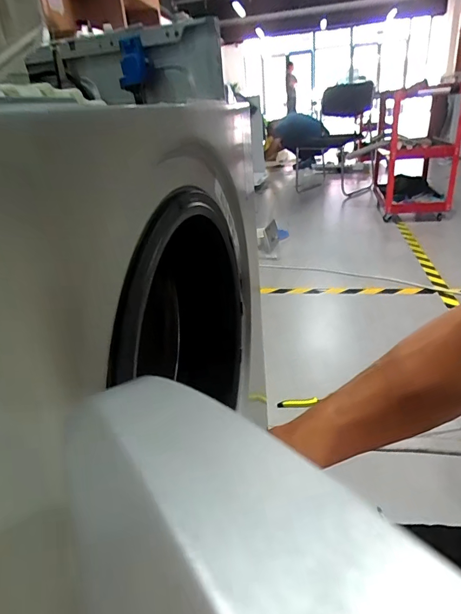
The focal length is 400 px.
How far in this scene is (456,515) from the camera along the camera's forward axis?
0.804 metres

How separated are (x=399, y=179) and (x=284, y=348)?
66.58 inches

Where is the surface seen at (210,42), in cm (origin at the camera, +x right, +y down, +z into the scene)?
(-3.0, -38.6, 58.7)

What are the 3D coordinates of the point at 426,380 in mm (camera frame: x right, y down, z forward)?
(156, 58, 321)

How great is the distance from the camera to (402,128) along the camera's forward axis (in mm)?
2398

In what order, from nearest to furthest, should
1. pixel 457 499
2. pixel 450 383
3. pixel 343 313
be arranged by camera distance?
1. pixel 450 383
2. pixel 457 499
3. pixel 343 313

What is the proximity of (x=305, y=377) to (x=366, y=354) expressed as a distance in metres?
0.243

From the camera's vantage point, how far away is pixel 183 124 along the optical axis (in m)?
0.314

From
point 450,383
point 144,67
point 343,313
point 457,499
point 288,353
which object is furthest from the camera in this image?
point 343,313

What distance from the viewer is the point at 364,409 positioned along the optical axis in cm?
32.6

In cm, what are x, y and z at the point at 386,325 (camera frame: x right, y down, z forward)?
(54.4, 6.5, 140.9)

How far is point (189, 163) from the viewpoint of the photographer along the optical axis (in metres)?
0.372

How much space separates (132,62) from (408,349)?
0.490 meters

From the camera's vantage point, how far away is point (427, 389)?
1.054 feet

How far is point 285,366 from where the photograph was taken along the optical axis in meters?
1.260

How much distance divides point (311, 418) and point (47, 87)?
348 millimetres

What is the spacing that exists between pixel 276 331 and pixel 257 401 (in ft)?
1.129

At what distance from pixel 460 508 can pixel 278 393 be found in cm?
52.3

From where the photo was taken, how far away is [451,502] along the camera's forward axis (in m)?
0.820

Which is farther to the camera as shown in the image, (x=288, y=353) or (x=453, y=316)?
(x=288, y=353)

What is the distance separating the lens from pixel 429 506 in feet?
2.701

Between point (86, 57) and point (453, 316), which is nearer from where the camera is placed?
point (453, 316)

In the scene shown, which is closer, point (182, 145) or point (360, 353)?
point (182, 145)
